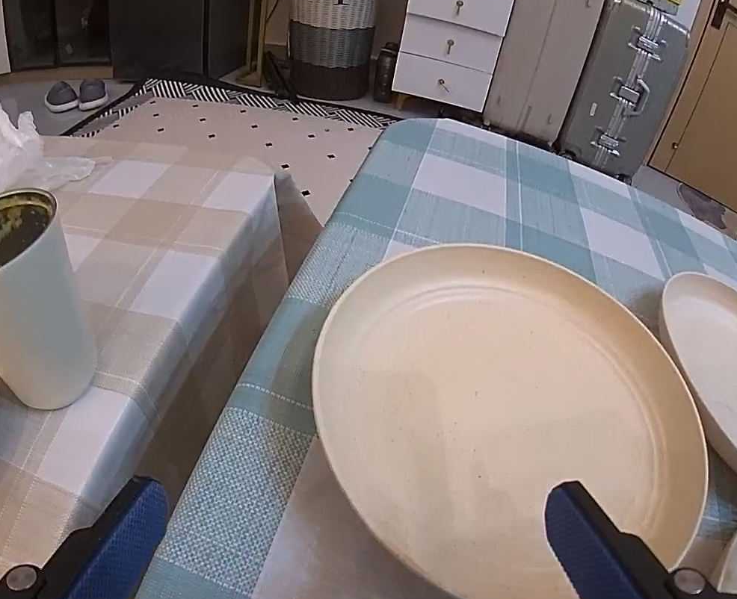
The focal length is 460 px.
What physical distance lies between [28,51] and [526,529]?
3325mm

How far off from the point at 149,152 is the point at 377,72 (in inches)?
68.93

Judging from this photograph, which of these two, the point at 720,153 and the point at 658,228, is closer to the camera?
the point at 658,228

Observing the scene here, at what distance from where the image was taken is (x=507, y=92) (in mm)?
1828

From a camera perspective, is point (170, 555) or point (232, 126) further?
point (232, 126)

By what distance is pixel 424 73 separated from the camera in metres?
1.866

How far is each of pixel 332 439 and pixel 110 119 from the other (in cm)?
208.5

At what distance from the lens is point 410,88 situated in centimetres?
193.2

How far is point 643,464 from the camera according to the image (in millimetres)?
226

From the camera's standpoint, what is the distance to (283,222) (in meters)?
0.652

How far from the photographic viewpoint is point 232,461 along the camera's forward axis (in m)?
0.201

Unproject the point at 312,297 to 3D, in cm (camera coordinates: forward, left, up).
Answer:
(29.0, 3.6, 0.1)

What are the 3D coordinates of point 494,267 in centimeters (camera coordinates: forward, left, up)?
(30.8, -8.6, 2.3)

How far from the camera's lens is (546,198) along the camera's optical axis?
0.459m

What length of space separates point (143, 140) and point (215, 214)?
1.375 meters

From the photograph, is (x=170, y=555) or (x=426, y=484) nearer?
(x=170, y=555)

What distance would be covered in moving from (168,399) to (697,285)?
0.510 meters

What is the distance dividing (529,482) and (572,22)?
6.471 feet

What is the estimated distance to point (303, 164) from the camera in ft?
5.081

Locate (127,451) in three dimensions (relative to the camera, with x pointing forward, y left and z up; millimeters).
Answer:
(319, 195, -119)

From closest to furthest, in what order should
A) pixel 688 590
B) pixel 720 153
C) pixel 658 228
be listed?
pixel 688 590 → pixel 658 228 → pixel 720 153

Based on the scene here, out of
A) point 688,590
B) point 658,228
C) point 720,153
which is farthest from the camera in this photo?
point 720,153

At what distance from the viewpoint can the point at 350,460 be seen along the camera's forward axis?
202 mm
